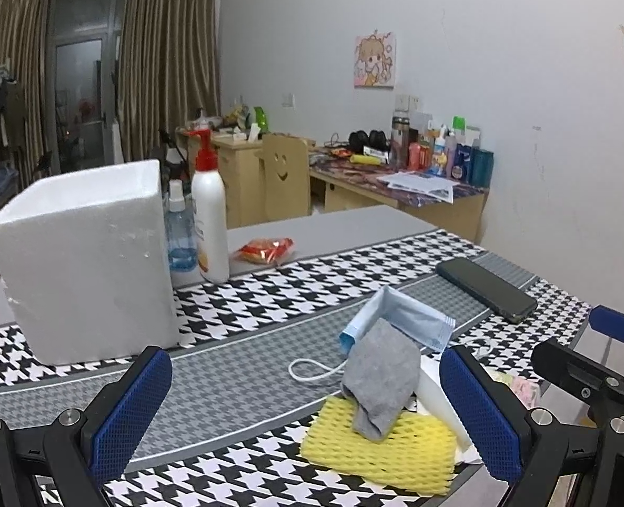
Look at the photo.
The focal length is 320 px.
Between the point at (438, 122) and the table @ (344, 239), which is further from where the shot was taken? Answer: The point at (438, 122) is further away.
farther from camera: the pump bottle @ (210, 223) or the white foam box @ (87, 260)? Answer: Farther: the pump bottle
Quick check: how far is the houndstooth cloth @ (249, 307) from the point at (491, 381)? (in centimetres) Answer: Looks like 32.2 centimetres.
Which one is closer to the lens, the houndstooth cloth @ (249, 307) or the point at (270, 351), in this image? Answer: The closer one is the point at (270, 351).
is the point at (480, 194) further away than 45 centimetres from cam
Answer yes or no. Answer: Yes.
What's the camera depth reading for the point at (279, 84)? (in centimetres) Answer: About 229.4 centimetres.
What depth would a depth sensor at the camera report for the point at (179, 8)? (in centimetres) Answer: That's 268.9 centimetres.
